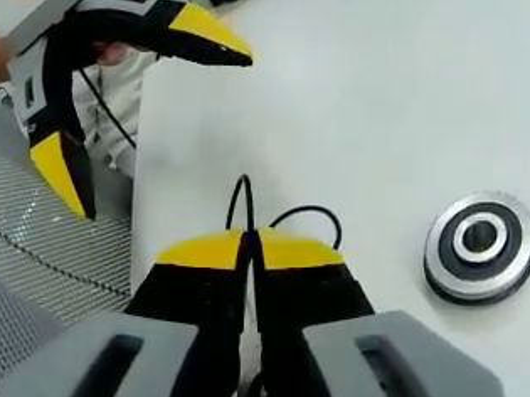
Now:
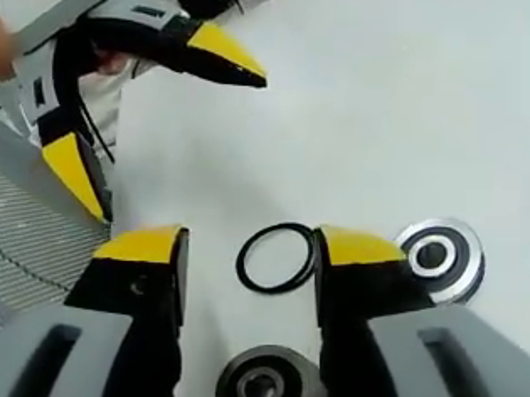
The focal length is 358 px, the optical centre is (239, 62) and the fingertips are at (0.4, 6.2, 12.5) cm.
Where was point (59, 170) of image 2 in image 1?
[44, 169]
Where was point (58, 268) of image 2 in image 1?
[86, 263]
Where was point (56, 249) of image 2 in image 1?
[85, 244]
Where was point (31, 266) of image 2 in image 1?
[58, 263]
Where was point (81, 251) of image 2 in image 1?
[108, 245]
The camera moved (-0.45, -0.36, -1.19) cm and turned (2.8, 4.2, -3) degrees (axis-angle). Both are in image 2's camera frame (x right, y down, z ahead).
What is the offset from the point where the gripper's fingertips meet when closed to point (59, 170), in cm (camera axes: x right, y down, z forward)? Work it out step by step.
Same point in image 1: (44, 169)
Lens distortion: too large to triangulate
Depth ≈ 14.4 cm
Right of the camera ≈ -8.2 cm
Down from the camera ≈ 5.0 cm
From the fingertips = (right, down, depth) - fingertips = (-8.2, 5.0, 14.4) - (0.4, 6.2, 12.5) = (-8.6, -1.2, 1.9) cm
Is that point where the fingertips would close? no
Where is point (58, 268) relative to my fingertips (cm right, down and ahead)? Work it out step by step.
Same point in image 1: (86, 263)
Lens distortion: too large to triangulate
Depth ≈ 20.1 cm
Right of the camera ≈ -13.0 cm
Down from the camera ≈ 14.7 cm
From the fingertips = (right, down, depth) - fingertips = (-13.0, 14.7, 20.1) - (0.4, 6.2, 12.5) = (-13.4, 8.5, 7.6) cm
Is that point where the fingertips would close? no
